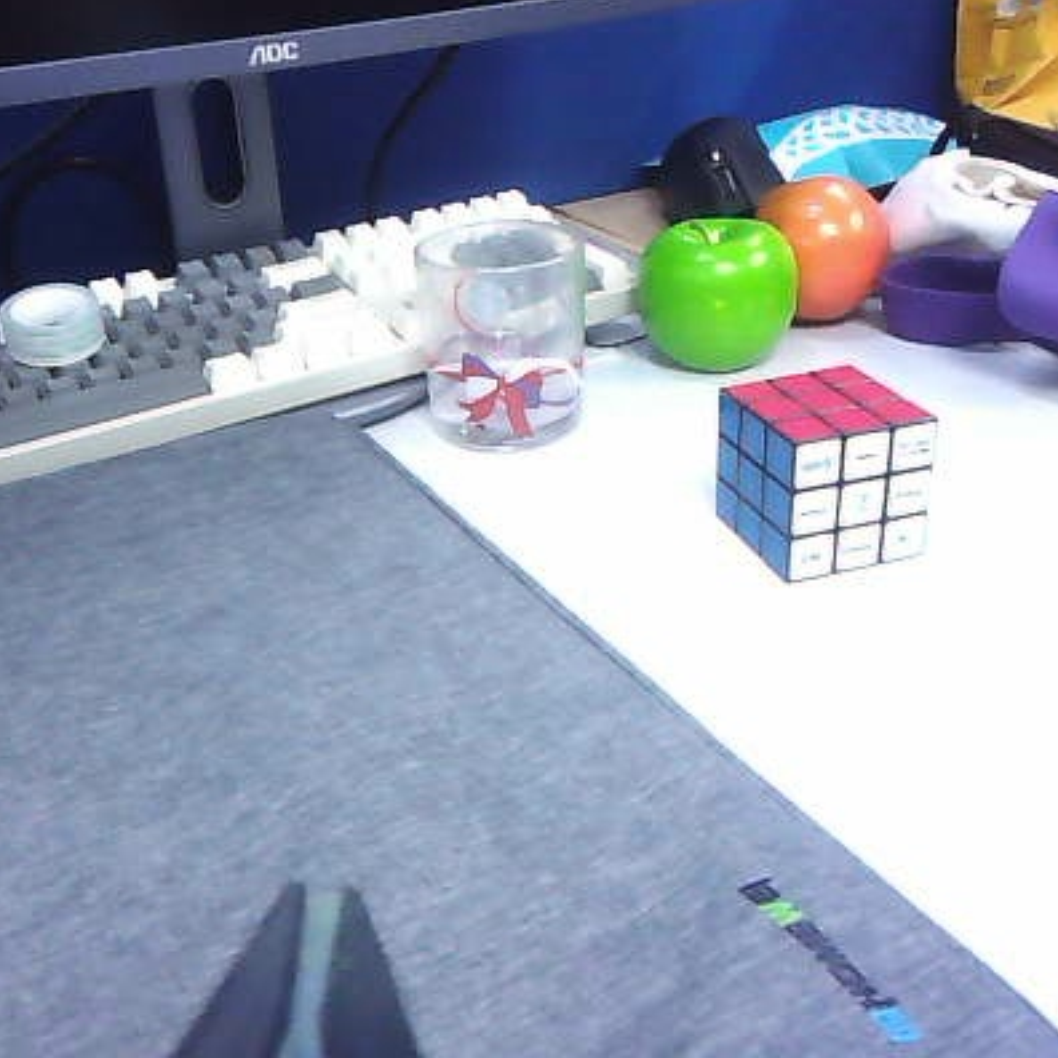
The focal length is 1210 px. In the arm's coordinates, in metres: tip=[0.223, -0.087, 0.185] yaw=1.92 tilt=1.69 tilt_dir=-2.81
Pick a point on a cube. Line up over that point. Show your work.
Cube: pixel (824, 471)
Where the gripper would land: below the image
Offset right in the image: about 0.131 m
Offset up in the image: about 0.321 m
Image right, in the arm's axes = (cos(yaw), sin(yaw)) = (cos(1.92), sin(1.92)) = (-0.342, 0.940)
Image up, in the arm's axes = (-sin(yaw), cos(yaw)) = (-0.940, -0.342)
Move = offset right * image right + offset up * image up = 0.131 * (-0.342, 0.940) + 0.321 * (-0.940, -0.342) = (-0.347, 0.013) m
Goal = tip + move = (0.223, -0.087) + (-0.347, 0.013) = (-0.124, -0.074) m
Distance to move = sqrt((-0.347)^2 + 0.013^2) = 0.347 m
Lined up already (within 0.02 m)? 0.347 >= 0.02, so no
